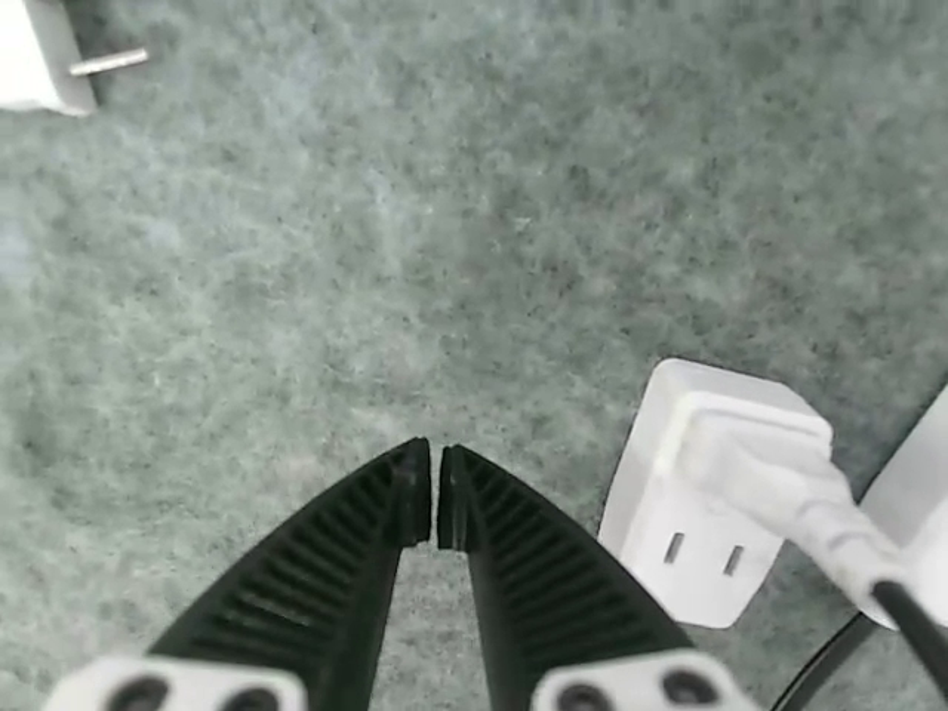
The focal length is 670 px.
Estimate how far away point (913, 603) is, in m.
0.079
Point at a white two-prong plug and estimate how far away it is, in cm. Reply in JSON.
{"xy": [45, 73], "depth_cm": 11.0}
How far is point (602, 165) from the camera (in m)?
0.126
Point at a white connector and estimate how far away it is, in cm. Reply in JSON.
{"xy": [726, 474], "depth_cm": 11.0}
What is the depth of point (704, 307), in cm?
13.3
